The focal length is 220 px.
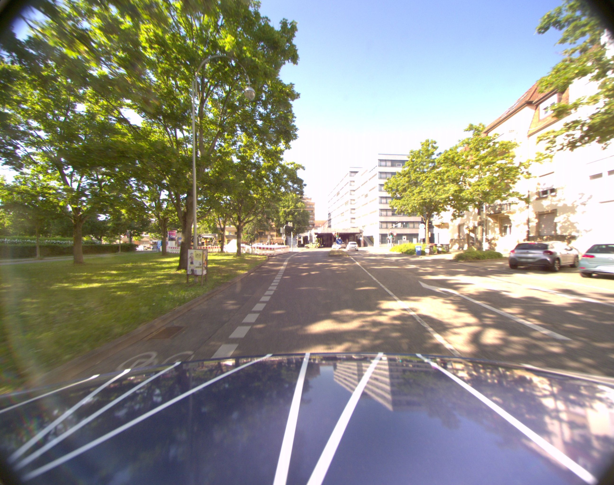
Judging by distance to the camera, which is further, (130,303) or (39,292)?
(39,292)

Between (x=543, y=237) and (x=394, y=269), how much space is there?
1681 cm

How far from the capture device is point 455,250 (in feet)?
97.6

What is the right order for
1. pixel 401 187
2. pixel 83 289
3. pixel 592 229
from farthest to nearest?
1. pixel 401 187
2. pixel 592 229
3. pixel 83 289

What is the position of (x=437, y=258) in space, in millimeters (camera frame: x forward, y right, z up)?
(19571, 11706, -1248)

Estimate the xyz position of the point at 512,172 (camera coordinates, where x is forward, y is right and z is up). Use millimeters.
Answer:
(15051, 14245, 5067)

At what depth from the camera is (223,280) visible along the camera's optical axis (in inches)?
353

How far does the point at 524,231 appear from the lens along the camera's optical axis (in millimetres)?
20623

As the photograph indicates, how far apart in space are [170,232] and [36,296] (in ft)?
107

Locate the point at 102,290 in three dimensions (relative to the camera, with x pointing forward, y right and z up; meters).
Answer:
(7.34, -7.00, -1.56)

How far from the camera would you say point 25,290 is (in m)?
7.69

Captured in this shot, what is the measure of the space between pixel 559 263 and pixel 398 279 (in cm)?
836

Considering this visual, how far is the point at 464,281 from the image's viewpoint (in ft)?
29.3

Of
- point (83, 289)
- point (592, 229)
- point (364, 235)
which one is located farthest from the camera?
point (364, 235)

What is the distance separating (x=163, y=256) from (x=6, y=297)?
62.3 feet

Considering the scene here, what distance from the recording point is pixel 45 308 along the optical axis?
5363 mm

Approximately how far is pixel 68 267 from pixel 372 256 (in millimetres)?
23879

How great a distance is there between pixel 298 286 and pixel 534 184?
982 inches

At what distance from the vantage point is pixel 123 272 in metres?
11.7

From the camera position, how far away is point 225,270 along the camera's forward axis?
12055 mm

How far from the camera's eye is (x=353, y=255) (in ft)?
77.0

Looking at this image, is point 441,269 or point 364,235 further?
point 364,235

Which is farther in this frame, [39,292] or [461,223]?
[461,223]
